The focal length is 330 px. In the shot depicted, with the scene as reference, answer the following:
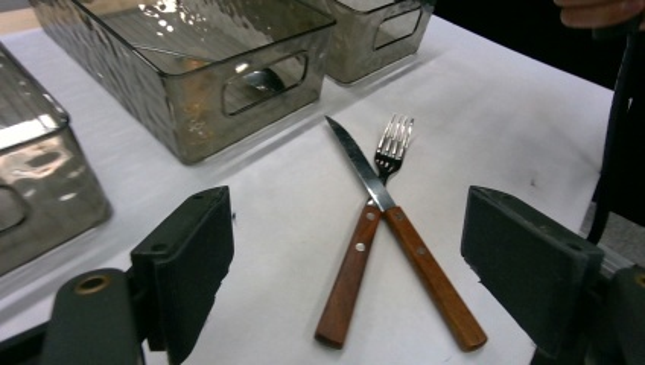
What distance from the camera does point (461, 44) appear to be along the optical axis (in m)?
0.460

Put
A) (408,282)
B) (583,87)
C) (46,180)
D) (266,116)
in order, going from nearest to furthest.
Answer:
(46,180)
(408,282)
(266,116)
(583,87)

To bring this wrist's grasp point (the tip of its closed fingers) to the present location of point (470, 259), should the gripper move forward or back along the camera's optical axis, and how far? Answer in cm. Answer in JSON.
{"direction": "back", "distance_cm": 1.8}

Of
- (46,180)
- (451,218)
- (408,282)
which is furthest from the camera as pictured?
(451,218)

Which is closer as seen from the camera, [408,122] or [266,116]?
[266,116]

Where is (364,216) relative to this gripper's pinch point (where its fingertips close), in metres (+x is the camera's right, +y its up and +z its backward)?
(0.019, -0.016, -0.114)

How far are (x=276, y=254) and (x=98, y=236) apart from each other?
108 millimetres

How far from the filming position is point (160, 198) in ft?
0.732

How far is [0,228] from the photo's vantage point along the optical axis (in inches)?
6.22

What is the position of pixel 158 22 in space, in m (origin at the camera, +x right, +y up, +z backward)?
(-0.186, 0.184, -0.374)

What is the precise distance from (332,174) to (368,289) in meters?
0.096

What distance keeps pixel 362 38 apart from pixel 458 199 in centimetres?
17.3

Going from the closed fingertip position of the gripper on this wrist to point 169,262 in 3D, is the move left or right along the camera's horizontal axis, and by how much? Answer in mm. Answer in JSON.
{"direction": "left", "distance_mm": 39}

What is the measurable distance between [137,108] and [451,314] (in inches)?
10.26

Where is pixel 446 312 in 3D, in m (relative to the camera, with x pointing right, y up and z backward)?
(0.072, -0.075, -0.191)

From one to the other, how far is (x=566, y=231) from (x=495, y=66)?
1.421ft

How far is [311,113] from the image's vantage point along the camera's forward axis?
0.309 m

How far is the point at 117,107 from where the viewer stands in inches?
10.85

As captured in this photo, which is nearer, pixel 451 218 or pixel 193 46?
pixel 451 218

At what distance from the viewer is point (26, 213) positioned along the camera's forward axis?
0.533 ft

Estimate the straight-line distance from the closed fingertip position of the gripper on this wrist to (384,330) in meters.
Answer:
0.110

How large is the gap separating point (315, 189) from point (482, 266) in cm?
16.7

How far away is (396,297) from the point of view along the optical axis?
0.664ft

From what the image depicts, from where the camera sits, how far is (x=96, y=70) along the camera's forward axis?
0.899 feet

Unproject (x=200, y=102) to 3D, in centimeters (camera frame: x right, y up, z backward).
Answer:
(-7.9, 5.2, -21.3)

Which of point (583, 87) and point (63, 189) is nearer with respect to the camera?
point (63, 189)

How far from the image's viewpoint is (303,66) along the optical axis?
0.272 metres
